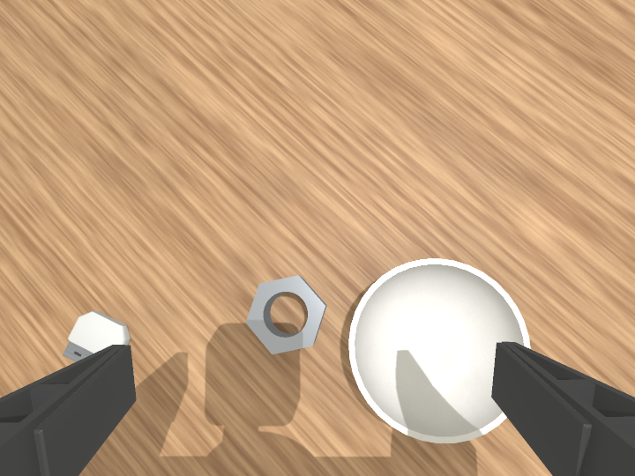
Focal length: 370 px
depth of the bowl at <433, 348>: 20.5 cm
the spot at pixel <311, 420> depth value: 20.7 cm
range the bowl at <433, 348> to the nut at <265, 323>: 9.5 cm
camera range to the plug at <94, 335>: 21.4 cm
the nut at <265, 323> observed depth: 19.9 cm
